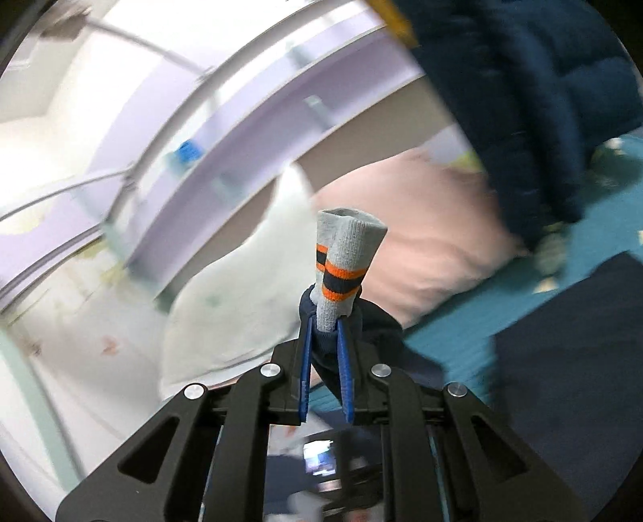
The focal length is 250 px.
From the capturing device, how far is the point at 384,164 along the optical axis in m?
0.635

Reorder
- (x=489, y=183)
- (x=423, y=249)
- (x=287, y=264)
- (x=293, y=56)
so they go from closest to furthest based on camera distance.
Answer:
(x=489, y=183) < (x=423, y=249) < (x=287, y=264) < (x=293, y=56)

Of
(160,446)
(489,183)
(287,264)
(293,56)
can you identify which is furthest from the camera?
(293,56)

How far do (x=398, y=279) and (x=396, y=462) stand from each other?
39.1 cm

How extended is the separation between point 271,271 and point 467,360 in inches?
16.82

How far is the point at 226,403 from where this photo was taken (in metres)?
0.069

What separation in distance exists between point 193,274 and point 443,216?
1.116 meters

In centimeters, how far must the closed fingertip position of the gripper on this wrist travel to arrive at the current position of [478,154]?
30.0

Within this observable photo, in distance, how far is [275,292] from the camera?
516 mm

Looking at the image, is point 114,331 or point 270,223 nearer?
point 270,223

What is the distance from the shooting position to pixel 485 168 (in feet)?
0.866

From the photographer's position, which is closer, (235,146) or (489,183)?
(489,183)

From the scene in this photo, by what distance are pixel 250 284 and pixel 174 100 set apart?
0.910 metres

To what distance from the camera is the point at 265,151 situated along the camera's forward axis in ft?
2.897

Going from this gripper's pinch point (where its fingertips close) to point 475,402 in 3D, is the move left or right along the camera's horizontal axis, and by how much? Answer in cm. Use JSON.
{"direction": "right", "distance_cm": 4.8}

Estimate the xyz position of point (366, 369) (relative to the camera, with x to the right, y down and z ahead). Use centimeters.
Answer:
(1.7, 3.9, 8.4)

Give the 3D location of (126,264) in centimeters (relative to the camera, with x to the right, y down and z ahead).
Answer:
(-104.2, 0.1, 102.6)

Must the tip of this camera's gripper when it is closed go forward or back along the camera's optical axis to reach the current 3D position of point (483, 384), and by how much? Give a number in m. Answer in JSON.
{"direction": "forward", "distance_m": 0.144}

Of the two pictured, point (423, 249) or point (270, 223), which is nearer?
point (423, 249)

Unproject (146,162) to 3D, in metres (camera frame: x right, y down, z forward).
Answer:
(-0.834, -0.486, 0.896)

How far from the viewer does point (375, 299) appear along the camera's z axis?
43.7 cm

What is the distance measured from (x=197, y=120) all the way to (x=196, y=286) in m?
0.715

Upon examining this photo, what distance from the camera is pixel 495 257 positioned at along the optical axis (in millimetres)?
374

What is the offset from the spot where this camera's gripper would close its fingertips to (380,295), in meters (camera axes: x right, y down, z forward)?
(0.105, 0.020, 0.303)

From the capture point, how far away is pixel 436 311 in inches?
17.80

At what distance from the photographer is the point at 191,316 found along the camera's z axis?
662mm

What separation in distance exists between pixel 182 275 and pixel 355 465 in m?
1.177
